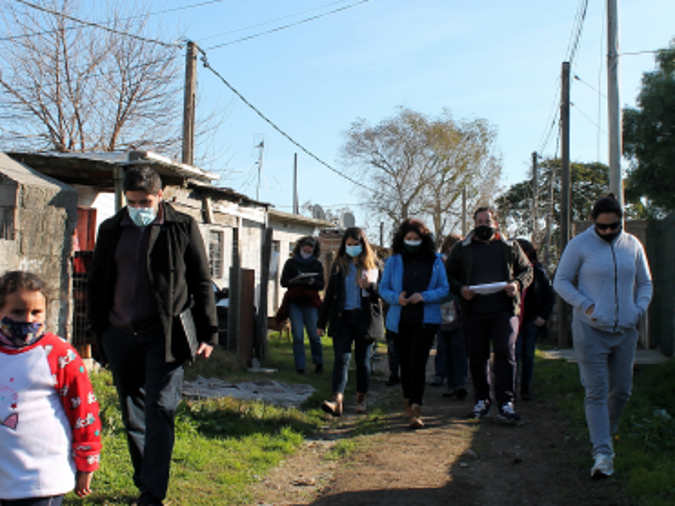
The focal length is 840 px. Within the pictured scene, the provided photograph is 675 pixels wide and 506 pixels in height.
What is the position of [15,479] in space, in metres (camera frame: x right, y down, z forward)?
(-1.20, 0.84, 3.21)

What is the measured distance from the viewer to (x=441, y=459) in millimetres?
6513

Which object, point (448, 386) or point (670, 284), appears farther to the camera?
point (670, 284)

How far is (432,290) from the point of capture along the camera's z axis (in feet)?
25.2

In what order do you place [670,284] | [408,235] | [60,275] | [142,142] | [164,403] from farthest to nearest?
[142,142] → [670,284] → [60,275] → [408,235] → [164,403]

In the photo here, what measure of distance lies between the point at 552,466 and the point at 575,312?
1212mm

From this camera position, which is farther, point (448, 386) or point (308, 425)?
point (448, 386)

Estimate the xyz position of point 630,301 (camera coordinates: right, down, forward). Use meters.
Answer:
(2.10, 0.35, 5.90)

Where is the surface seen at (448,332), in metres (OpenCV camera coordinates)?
(1.32, 0.94, 9.87)

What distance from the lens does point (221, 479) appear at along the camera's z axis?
19.3 ft

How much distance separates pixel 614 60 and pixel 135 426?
35.8ft

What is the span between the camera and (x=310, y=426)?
7828 millimetres

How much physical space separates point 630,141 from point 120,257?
872 inches

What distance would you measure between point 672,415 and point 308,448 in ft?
11.6

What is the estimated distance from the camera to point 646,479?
5314 mm

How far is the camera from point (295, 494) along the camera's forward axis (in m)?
5.72

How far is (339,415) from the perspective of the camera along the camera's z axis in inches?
329

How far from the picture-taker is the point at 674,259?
12.1 m

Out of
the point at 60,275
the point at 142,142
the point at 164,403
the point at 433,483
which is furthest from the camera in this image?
the point at 142,142

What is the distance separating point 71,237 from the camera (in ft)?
32.3

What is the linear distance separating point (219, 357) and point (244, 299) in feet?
3.35

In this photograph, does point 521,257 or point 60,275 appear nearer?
point 521,257

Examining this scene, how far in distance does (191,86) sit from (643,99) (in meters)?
14.1
